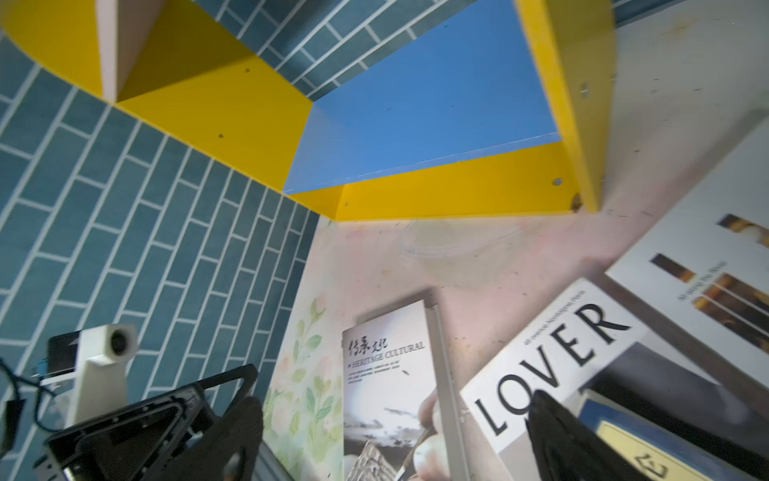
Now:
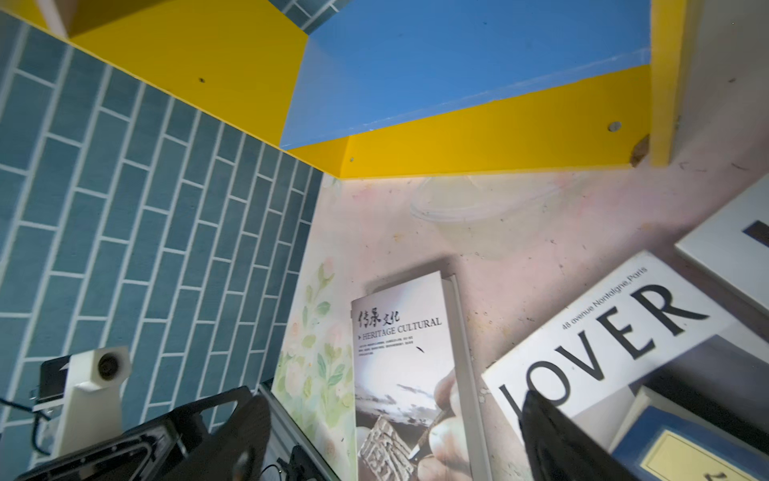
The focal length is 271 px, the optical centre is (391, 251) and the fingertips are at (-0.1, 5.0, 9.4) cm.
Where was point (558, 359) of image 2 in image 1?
[522, 371]
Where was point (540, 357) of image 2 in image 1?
[508, 371]
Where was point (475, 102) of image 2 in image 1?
[446, 161]
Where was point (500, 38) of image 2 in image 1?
[463, 117]
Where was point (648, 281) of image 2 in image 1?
[586, 301]
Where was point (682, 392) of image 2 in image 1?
[616, 391]
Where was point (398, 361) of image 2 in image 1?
[385, 385]
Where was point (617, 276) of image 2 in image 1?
[564, 298]
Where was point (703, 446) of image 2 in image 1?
[631, 432]
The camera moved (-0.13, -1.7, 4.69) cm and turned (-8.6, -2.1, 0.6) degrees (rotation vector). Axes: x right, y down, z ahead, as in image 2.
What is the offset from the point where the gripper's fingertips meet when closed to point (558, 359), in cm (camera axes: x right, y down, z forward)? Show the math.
In image 1: (522, 371)
Lens distortion: small
Without the rotation = (522, 371) rotated by (8.6, 2.1, -0.6) degrees = (528, 325)
Shift in y = 325 − 359 = -34 px
Pixels from centre = 325 − 251 = 74 px
Depth = (focal length × move down − pixels from centre × move ahead) ÷ shift = (271 × (-1.7) − 74 × 4.69) ÷ (-34) = (-460.7 − 347.06) ÷ (-34) = -807.76 ÷ (-34) = 23.8 cm
Right of the camera ≈ 14.7 cm
Down from the camera ≈ 8.8 cm
From the fingertips = (right, down, depth) − fingertips = (14.7, 8.8, 23.8) − (-0.1, 5.0, 9.4) = (14.8, 3.8, 14.4) cm
Between the fingers? no
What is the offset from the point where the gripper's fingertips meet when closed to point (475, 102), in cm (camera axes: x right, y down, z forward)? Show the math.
In image 1: (446, 161)
Lens distortion: small
Without the rotation = (446, 161) rotated by (8.6, 2.1, -0.6) degrees = (459, 111)
Shift in x = 459 − 475 = -16 px
Pixels from centre = 459 − 391 = 68 px
Depth = (focal length × move right − pixels from centre × move ahead) ÷ shift = (271 × (-0.13) − 68 × 4.69) ÷ (-16) = (-35.23 − 318.92) ÷ (-16) = -354.15 ÷ (-16) = 22.1 cm
Right of the camera ≈ 6.9 cm
Down from the camera ≈ -11.4 cm
From the fingertips = (right, down, depth) − fingertips = (6.9, -11.4, 22.1) − (-0.1, 5.0, 9.4) = (7.0, -16.4, 12.7) cm
Between the fingers? no
